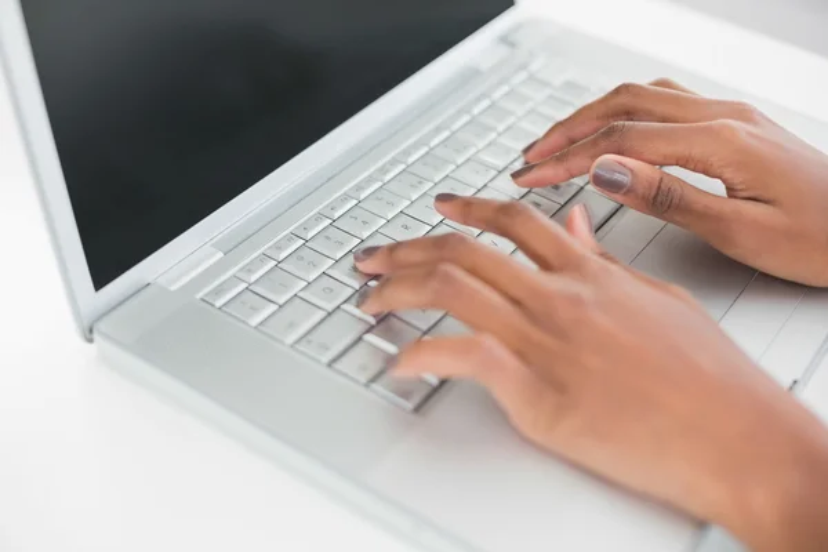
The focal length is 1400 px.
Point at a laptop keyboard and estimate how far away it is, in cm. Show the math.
Pixel: (405, 210)
Edges: (272, 338), (587, 86)
Size in the image = √((587 − 272)² + (338 − 86)²) = 403 px
Real size ≈ 16.7 cm
Distance from the camera = focal length × real size / size in the image = 1400 × 16.7 / 403 = 58.0 cm
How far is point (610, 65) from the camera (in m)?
0.706
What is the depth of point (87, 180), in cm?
50.8
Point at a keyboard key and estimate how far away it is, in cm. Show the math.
Pixel: (333, 336)
Edges: (304, 352), (362, 320)
Size in the image = √((362 − 304)² + (352 − 320)²) = 66 px
Real size ≈ 2.5 cm
Distance from the camera = focal length × real size / size in the image = 1400 × 2.5 / 66 = 53.0 cm
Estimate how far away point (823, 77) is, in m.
0.736
